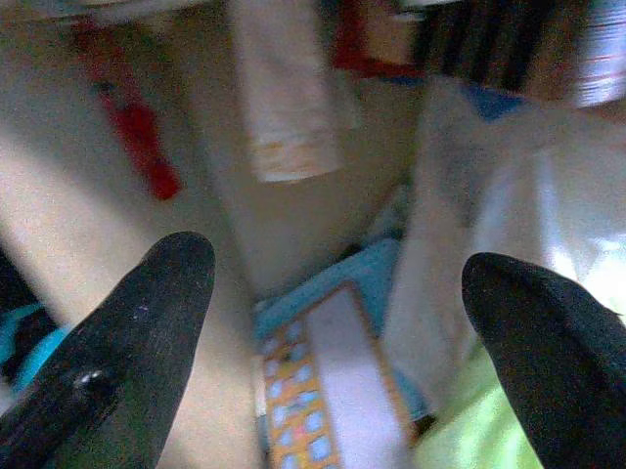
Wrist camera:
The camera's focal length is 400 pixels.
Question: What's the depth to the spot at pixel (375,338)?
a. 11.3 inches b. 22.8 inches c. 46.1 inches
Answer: b. 22.8 inches

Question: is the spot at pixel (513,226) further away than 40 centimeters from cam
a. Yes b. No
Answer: b. No

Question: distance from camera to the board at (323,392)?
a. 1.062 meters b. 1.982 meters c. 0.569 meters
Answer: c. 0.569 meters

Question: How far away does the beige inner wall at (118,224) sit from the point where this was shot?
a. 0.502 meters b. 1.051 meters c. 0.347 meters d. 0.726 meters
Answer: c. 0.347 meters

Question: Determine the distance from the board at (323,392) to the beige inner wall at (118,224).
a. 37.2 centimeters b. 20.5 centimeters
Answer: a. 37.2 centimeters

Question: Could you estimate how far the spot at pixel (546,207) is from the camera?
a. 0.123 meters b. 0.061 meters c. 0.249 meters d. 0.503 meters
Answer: c. 0.249 meters

